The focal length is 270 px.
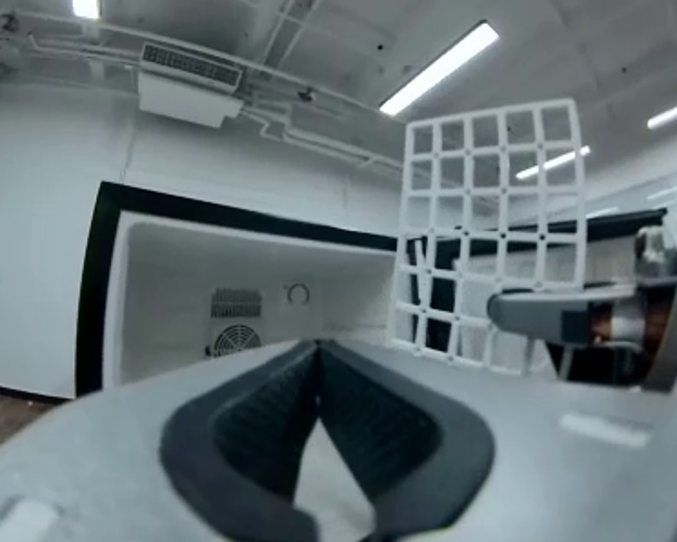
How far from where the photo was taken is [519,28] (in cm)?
189.3

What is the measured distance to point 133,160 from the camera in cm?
205.4

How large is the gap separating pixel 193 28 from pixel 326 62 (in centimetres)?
144.4

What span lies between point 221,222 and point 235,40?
9.214 feet

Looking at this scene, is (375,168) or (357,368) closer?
(357,368)

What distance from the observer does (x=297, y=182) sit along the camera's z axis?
3.09m

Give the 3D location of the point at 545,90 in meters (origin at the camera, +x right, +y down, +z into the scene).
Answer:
(2.902, -2.237, 2.790)

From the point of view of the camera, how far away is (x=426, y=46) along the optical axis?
2236mm

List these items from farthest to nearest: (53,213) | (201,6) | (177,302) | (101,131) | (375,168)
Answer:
(375,168), (101,131), (53,213), (201,6), (177,302)

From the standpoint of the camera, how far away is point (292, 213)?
3035 millimetres

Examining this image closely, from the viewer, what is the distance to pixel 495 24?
188.8 cm

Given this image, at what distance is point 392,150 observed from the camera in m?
3.56

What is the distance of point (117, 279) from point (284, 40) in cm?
282.4

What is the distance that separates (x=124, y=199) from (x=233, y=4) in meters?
2.60

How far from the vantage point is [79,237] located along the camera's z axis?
5.878 feet

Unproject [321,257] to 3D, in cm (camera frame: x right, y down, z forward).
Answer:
(-2.3, -1.8, 37.1)

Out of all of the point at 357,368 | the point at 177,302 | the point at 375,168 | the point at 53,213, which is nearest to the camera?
the point at 357,368

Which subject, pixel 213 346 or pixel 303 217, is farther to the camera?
pixel 303 217

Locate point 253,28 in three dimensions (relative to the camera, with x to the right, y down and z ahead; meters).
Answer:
(-0.698, -2.103, 1.723)

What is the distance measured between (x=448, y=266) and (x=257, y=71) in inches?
113.18

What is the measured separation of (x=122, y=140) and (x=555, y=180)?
6733 mm

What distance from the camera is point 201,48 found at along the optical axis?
1.50 m

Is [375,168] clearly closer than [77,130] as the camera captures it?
No
